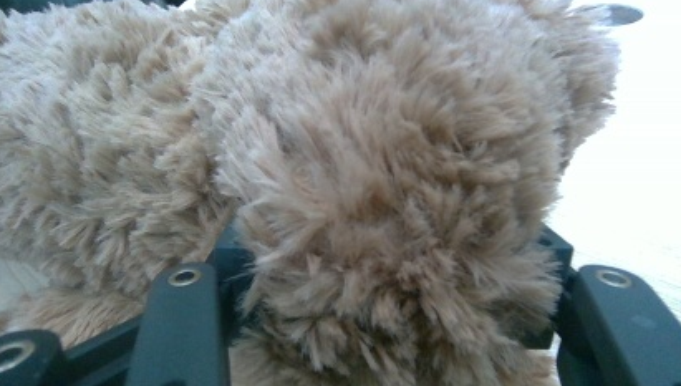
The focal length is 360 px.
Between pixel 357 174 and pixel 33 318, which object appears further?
pixel 33 318

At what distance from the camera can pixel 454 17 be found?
0.235 ft

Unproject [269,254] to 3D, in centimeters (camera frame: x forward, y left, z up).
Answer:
(7.0, 1.4, -1.2)

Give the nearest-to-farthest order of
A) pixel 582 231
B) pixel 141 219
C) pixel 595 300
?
pixel 595 300
pixel 141 219
pixel 582 231

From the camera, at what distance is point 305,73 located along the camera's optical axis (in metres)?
0.073

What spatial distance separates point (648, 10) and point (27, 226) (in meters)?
0.431

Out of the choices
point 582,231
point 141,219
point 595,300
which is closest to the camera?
point 595,300

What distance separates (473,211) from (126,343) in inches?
2.59

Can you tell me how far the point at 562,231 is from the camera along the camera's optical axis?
161 mm

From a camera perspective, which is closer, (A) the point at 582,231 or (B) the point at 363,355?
(B) the point at 363,355

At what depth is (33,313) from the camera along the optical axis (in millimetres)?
102

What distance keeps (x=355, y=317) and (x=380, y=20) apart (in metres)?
0.059

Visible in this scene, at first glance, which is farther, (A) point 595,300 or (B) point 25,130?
(B) point 25,130

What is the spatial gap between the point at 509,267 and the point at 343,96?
4.5cm

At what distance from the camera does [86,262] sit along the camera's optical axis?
3.89 inches

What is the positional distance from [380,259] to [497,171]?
1.05 inches

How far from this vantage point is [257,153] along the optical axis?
0.072 meters

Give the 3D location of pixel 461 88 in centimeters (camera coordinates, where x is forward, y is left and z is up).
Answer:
(6.6, -2.2, 1.9)

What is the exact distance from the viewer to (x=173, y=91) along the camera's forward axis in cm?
9.6

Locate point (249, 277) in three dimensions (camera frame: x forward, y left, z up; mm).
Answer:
(73, 18, -17)

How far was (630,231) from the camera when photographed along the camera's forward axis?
15.5 cm

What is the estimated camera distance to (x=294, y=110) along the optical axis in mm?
70

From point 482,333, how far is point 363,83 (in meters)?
0.052
